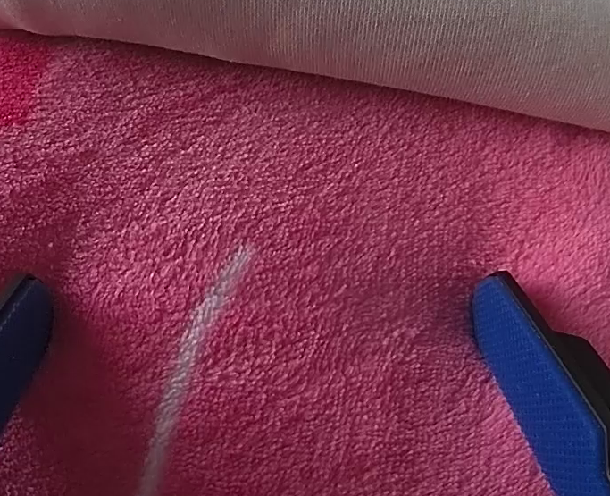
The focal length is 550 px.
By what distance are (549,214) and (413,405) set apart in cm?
5.5

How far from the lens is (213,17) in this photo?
11.6cm

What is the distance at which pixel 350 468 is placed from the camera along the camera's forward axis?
9.8cm

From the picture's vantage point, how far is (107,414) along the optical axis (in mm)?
101

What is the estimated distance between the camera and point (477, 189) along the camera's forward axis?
12.7cm

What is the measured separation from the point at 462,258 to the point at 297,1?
67mm

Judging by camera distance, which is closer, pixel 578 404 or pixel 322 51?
pixel 578 404

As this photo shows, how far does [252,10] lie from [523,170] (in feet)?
0.250

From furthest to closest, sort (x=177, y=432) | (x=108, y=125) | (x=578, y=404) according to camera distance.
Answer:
(x=108, y=125), (x=177, y=432), (x=578, y=404)

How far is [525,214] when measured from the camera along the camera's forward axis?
0.123 metres

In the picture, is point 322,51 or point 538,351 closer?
point 538,351

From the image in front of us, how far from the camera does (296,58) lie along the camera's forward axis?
0.124 m

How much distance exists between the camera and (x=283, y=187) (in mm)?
126

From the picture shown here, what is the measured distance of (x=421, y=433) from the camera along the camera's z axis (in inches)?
4.02

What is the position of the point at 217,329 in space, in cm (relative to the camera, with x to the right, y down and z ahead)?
(-1.7, 1.7, 11.1)

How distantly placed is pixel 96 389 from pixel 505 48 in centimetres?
11.3

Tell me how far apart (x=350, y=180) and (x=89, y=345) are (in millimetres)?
69

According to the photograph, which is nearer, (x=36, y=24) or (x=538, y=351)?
(x=538, y=351)

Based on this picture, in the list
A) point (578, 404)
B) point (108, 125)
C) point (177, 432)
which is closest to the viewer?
point (578, 404)

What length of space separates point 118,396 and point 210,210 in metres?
0.046

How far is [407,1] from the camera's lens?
0.357 feet

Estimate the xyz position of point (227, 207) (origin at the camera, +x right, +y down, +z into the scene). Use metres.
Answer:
(-0.017, -0.009, 0.123)

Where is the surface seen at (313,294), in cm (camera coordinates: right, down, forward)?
(0.2, 1.0, 11.5)
